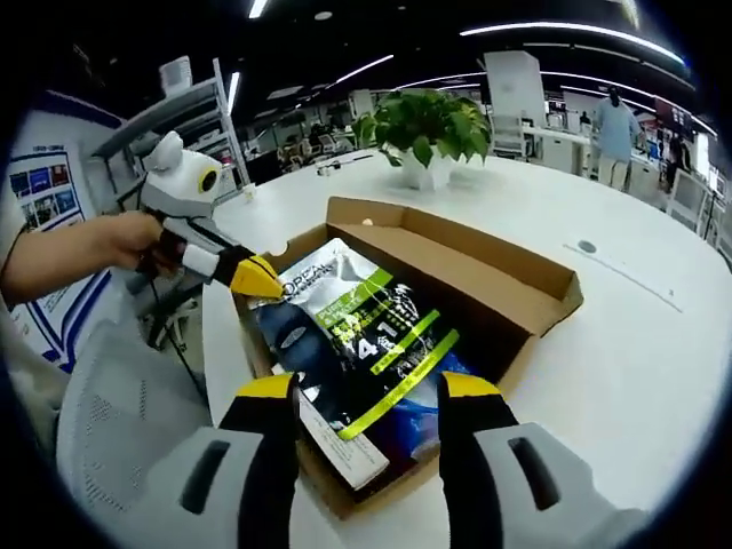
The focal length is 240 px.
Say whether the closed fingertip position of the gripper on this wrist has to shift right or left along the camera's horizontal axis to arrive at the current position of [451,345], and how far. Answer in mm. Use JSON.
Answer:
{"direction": "right", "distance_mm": 51}

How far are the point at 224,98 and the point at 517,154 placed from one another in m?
3.331

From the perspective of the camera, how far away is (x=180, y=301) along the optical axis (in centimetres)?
159.7

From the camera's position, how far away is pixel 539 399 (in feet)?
0.504

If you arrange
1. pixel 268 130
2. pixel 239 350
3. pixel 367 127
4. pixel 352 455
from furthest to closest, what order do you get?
pixel 268 130
pixel 367 127
pixel 239 350
pixel 352 455

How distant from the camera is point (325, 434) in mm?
124

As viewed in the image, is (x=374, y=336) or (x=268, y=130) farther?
(x=268, y=130)

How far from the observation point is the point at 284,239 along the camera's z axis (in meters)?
0.551

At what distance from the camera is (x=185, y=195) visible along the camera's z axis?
0.544 feet

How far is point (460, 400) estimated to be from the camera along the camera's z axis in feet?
0.247

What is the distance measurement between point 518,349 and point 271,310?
20.1cm

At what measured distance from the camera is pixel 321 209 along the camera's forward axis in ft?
2.200

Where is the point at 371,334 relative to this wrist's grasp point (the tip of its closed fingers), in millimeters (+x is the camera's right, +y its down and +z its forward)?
(-8, -8, 46)

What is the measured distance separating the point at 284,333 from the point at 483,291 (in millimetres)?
169

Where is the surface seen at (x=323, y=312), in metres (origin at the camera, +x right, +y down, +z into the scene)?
(-0.036, 0.034, 0.191)

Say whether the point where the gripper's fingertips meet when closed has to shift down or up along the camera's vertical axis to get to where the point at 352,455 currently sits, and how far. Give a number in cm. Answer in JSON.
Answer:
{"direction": "down", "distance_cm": 5.3}

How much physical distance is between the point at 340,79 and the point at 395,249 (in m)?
6.521

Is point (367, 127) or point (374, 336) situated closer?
point (374, 336)

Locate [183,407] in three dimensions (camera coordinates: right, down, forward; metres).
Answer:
(-0.222, 0.166, 0.192)

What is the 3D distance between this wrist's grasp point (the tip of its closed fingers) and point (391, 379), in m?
0.028

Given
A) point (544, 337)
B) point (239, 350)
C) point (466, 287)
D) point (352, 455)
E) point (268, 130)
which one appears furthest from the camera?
point (268, 130)

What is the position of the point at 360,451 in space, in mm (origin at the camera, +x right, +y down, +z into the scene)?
(-4, 105, 112)

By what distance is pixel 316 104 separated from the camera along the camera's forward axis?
17.100 feet

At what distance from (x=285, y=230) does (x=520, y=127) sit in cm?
320.8

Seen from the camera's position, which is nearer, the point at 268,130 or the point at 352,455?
the point at 352,455

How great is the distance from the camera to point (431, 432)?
12.1 centimetres

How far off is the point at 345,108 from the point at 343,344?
6.703m
